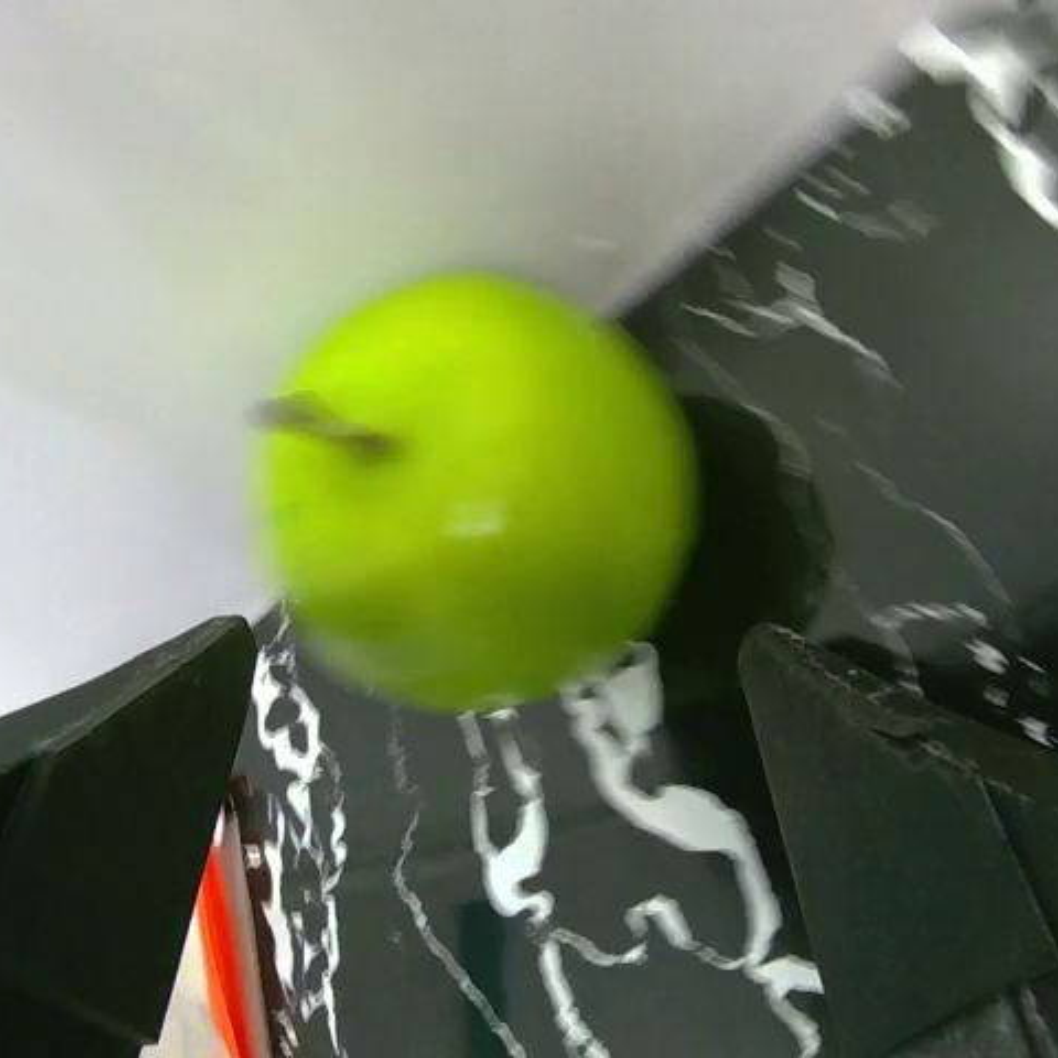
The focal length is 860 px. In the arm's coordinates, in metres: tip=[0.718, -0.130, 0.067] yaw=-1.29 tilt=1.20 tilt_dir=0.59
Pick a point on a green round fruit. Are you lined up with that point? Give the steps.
Green round fruit: pixel (479, 490)
Spot straight below the gripper: (499, 648)
Offset right in the picture ≈ 0.012 m, after correcting for the viewing angle (in raw pixels, the point is left of the landing spot)
Offset up in the picture ≈ 0.021 m
Picture right, in the arm's axes = (cos(yaw), sin(yaw)) = (cos(-1.29), sin(-1.29)) = (0.277, -0.961)
Picture up, in the arm's axes = (-sin(yaw), cos(yaw)) = (0.961, 0.277)
Move = offset right · picture right + offset up · picture up = 0.012 · (0.277, -0.961) + 0.021 · (0.961, 0.277) = (0.024, -0.006) m
Goal = tip + move = (0.718, -0.130) + (0.024, -0.006) = (0.742, -0.136) m
Distance to move = √(0.024² + (-0.006)²) = 0.025 m
Lined up (within 0.02 m)? 0.025 ≥ 0.02, so no
